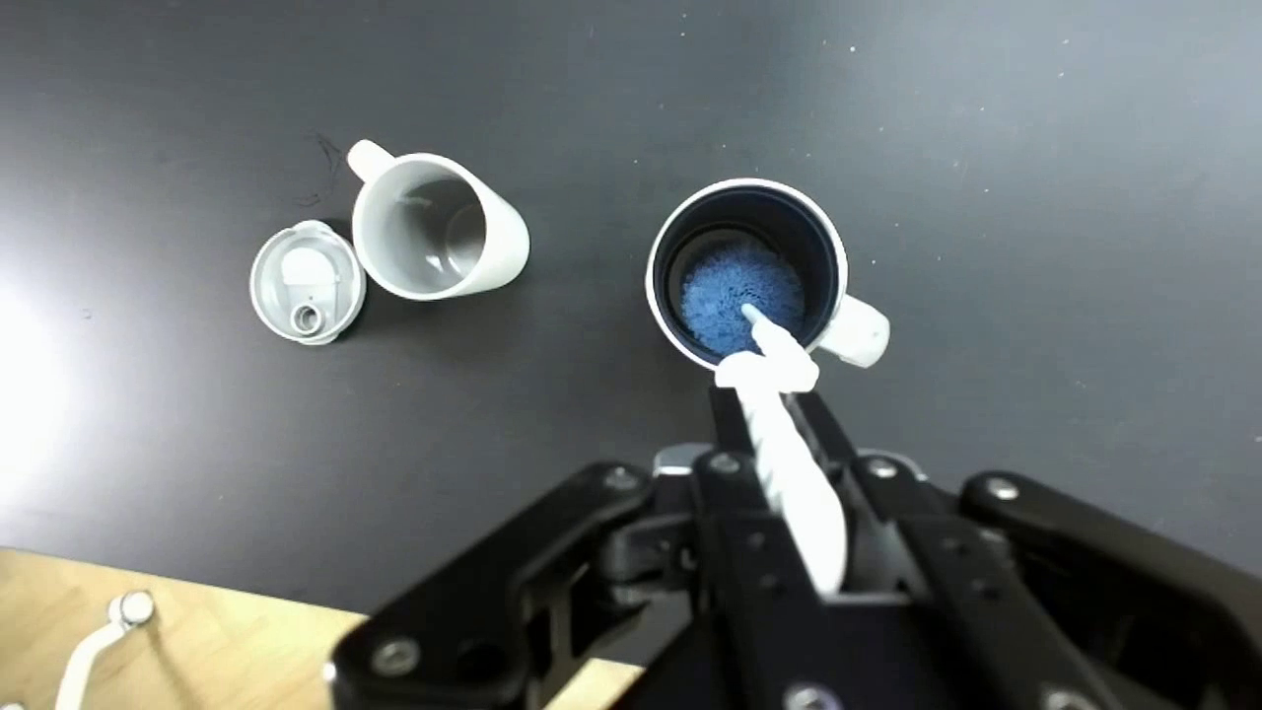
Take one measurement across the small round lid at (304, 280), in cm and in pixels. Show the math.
True span ≈ 9.0 cm
Edge pixels: (266, 242), (348, 324)
Span in the image = √((348 - 266)² + (324 - 242)²) = 116 px
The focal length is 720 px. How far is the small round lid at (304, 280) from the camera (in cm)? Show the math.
Distance = focal length × true span / span in the image = 720 × 9.0 / 116 = 55.9 cm
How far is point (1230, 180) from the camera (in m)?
0.505
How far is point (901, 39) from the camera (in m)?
0.514
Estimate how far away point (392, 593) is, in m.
0.588
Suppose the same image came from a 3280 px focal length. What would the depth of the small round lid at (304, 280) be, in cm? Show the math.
Distance = focal length × true span / span in the image = 3280 × 9.0 / 116 = 254.5 cm
